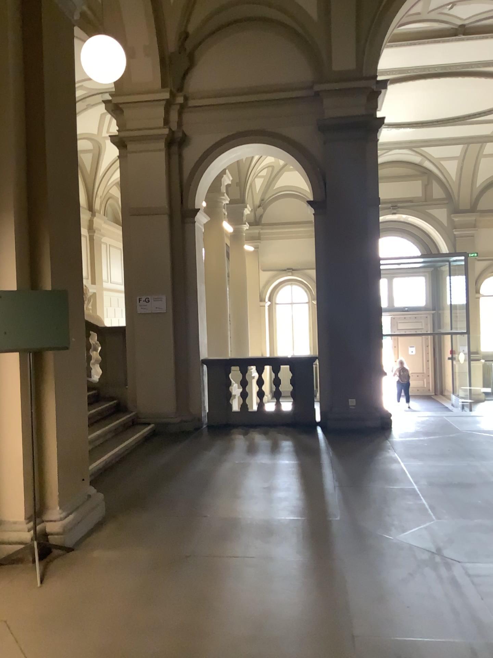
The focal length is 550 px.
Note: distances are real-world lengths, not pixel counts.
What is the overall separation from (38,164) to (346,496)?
11.7ft

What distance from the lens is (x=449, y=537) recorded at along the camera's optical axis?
3756mm

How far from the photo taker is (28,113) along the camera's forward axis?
12.6 feet

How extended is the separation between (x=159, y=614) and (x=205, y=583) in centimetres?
39

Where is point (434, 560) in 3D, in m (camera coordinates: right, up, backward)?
(1.19, -1.50, -3.43)

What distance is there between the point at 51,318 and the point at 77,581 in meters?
1.64

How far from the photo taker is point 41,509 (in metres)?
3.81

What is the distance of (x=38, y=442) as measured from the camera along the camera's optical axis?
3758 mm

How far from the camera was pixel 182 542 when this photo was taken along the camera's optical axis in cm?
381

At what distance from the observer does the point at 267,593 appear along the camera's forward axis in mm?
3090

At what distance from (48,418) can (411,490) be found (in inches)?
119

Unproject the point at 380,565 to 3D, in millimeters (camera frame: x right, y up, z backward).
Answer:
(833, -1507, -3379)

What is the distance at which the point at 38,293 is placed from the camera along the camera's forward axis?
3.66 m

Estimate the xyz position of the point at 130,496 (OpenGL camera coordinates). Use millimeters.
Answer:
(-1002, -1524, -4777)

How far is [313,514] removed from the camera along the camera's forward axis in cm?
425

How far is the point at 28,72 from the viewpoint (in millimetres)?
3828
